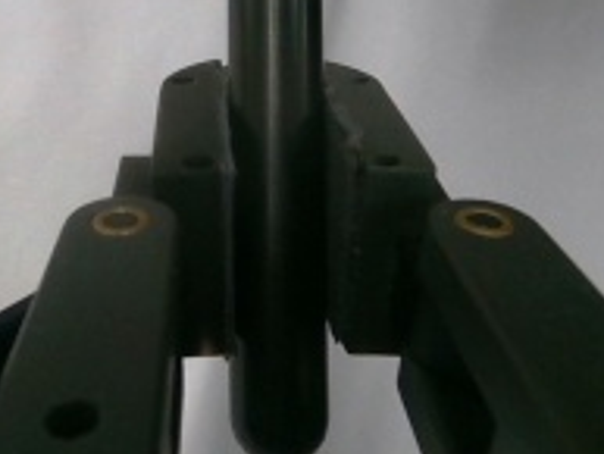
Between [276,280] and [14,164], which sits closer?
[276,280]

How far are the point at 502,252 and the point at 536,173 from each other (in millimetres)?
105

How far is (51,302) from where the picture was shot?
0.06 meters

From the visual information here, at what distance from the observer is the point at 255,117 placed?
0.305 feet

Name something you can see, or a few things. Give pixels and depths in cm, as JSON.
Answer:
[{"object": "black handle", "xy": [276, 123], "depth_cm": 9.2}]

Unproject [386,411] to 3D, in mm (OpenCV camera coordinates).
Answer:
(17, 39, 150)

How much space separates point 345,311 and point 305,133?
0.080 feet

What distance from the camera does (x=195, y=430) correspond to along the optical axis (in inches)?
5.54

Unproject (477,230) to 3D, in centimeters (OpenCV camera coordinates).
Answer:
(2.0, 0.0, 8.0)

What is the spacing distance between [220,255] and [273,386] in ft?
0.08

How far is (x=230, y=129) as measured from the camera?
9.5 cm

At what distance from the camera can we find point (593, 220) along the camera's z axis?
6.80 inches

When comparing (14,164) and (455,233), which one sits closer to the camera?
(455,233)

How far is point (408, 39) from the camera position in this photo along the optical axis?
17.8 centimetres

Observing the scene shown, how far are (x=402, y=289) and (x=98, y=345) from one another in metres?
0.04

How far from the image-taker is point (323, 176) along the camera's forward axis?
9.6cm

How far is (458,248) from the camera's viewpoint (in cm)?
7.6

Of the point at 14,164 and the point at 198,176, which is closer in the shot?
the point at 198,176
